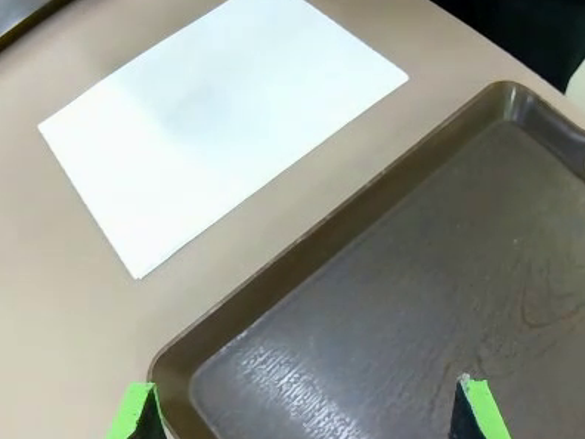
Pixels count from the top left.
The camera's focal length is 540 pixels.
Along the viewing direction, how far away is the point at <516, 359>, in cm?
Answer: The point at <516, 359> has a depth from the camera of 33.9cm.
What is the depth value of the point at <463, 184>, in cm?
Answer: The point at <463, 184> is at a depth of 40.8cm.
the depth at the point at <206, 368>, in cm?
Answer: The camera sees the point at <206, 368> at a depth of 38.4cm.
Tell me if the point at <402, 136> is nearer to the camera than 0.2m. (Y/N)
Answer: N
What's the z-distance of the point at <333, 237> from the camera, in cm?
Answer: The camera sees the point at <333, 237> at a depth of 39.9cm.
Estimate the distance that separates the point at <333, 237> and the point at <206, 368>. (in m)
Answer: In the real scene, the point at <333, 237> and the point at <206, 368> are separated by 0.136m, point to point.
